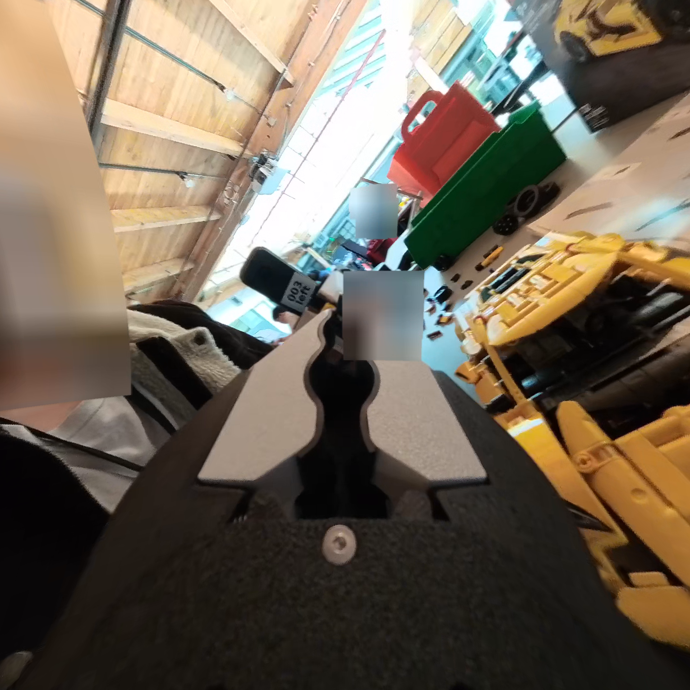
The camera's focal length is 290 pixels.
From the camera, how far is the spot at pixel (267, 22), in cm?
359 cm
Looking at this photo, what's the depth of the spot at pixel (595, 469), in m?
0.11 m
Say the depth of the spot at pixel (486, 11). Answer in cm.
405 cm
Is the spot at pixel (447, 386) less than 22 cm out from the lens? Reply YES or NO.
YES
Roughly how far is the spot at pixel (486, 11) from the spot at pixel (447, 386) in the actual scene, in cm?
644 cm
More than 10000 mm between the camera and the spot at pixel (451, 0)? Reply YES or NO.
NO
